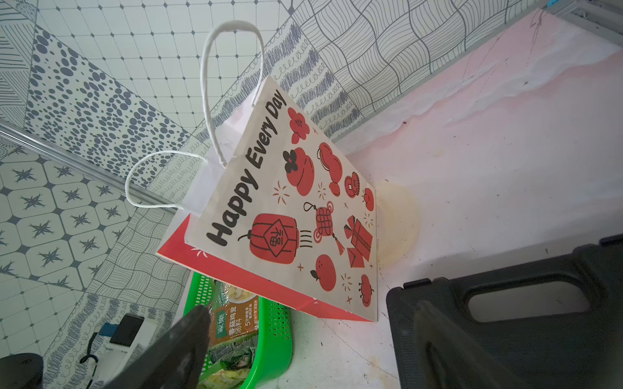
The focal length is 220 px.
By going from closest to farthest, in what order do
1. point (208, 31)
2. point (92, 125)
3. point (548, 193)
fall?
point (548, 193)
point (208, 31)
point (92, 125)

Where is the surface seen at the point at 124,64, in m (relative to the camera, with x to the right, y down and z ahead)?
(-0.422, -0.270, 0.498)

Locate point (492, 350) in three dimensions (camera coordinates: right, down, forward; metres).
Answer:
(0.145, 0.119, 0.172)

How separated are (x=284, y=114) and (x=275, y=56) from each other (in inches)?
11.14

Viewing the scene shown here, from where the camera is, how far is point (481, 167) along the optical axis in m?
0.304

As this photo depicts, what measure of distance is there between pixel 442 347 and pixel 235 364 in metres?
0.335

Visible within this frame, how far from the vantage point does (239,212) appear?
0.192m

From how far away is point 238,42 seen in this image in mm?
455

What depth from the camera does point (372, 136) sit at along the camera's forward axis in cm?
49.4

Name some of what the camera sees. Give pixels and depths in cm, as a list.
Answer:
- bag [286, 202]: 23.3 cm

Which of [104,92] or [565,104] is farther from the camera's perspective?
[104,92]

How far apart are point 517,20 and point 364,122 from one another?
30.9 centimetres

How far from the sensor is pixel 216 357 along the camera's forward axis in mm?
363

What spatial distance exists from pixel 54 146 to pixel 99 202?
0.198 metres

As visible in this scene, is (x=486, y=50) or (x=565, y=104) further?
(x=486, y=50)

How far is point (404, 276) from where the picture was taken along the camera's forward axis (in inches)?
12.01

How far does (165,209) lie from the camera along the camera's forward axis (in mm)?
894

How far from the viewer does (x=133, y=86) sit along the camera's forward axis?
0.537 m
